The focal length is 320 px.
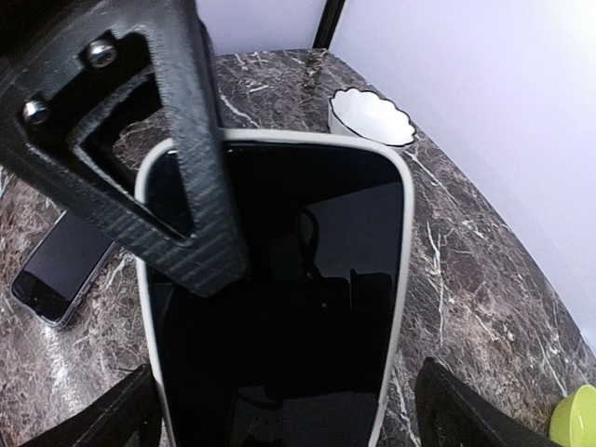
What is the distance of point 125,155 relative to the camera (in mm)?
349

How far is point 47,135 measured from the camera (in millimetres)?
62

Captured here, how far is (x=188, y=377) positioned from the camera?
85 millimetres

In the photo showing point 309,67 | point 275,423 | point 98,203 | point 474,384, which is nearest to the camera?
point 98,203

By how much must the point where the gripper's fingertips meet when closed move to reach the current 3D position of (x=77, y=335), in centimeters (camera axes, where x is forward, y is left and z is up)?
(13.1, 18.5, -4.5)

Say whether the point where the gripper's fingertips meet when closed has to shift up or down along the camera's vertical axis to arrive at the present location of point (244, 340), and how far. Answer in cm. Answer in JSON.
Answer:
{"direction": "up", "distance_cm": 1.9}

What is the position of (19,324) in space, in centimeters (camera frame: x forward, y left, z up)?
(21.0, 24.9, -9.2)

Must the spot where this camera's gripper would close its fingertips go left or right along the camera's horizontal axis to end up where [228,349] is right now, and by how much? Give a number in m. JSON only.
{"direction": "left", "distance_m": 0.018}

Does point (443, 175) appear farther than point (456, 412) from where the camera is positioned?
Yes

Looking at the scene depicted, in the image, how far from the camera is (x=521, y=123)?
406mm

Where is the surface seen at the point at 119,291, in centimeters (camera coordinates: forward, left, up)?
(25.9, 15.5, -6.1)

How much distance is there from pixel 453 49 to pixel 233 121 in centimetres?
40.3

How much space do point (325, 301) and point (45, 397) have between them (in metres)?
0.267

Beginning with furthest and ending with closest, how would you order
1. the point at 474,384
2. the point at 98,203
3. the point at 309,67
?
the point at 309,67 → the point at 474,384 → the point at 98,203

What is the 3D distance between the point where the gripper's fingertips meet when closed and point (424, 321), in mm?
271

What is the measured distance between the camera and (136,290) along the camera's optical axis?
26.5 cm

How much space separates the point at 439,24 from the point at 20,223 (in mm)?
695

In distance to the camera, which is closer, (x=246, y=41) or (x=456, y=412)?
(x=456, y=412)

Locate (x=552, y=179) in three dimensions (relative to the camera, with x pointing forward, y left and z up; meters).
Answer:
(0.389, -0.423, 0.073)

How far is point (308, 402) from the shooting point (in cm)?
8.9

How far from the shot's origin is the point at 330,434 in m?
0.092

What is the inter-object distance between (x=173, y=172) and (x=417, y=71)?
1.981 ft

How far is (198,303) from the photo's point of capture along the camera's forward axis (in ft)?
0.270

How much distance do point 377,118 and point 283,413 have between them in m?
0.488

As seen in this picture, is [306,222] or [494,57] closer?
[306,222]

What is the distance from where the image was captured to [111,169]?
0.081 meters

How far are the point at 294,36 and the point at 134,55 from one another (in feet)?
2.285
